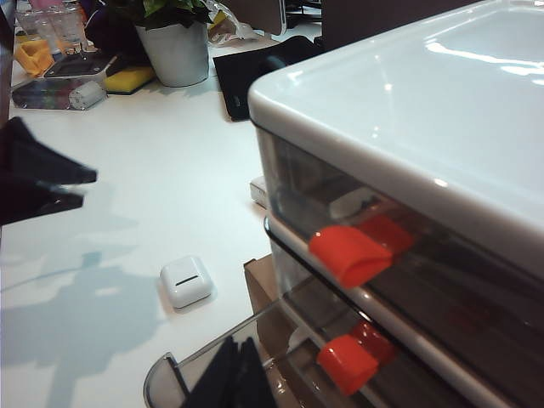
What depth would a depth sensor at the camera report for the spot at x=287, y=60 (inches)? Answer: 33.4
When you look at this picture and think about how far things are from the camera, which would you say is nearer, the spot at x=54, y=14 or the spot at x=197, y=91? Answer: spot at x=197, y=91
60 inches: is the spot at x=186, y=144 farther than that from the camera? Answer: no
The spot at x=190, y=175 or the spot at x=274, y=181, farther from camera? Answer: spot at x=190, y=175
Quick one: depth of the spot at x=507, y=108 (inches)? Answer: 3.9
